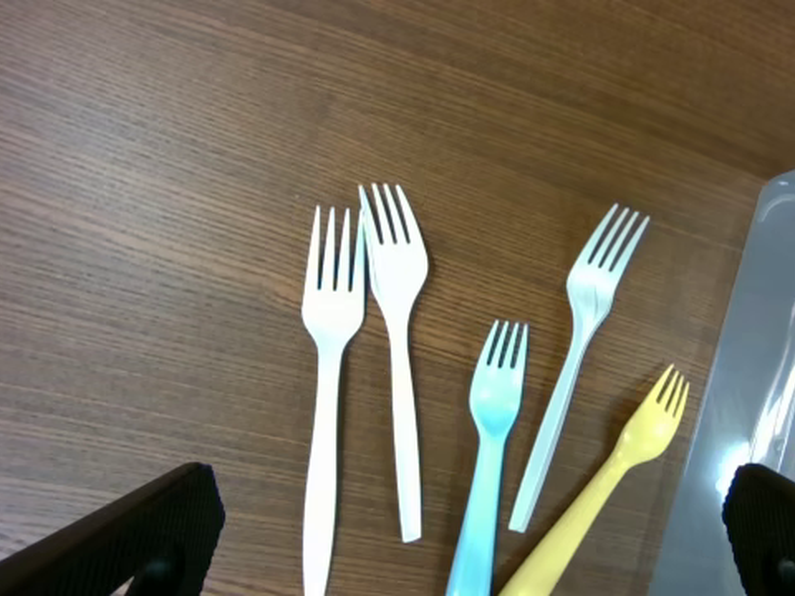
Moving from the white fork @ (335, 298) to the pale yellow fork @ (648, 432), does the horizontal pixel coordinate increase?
Yes.
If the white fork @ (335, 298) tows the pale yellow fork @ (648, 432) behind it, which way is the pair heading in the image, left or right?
Left.
